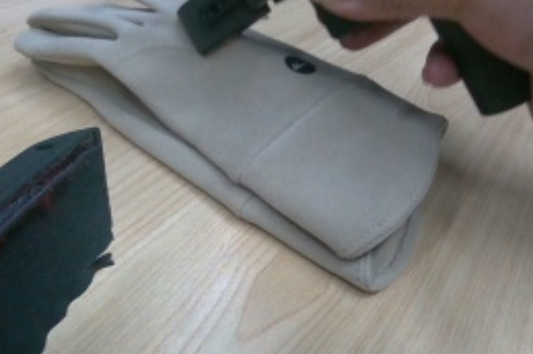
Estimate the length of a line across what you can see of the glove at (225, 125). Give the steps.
Physical size ≈ 7.3 cm
Opposite edges: (192, 183), (275, 40)
Apparent size = √((275 - 192)² + (183 - 40)²) = 165 px
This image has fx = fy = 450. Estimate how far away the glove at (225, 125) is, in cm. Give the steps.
Depth = focal length · physical size / apparent size = 450 · 7.3 / 165 = 19.9 cm
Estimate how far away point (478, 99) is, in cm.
16.5
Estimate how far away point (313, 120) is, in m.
0.179
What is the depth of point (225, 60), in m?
0.200
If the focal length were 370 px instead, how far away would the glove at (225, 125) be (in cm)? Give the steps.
Depth = focal length · physical size / apparent size = 370 · 7.3 / 165 = 16.4 cm
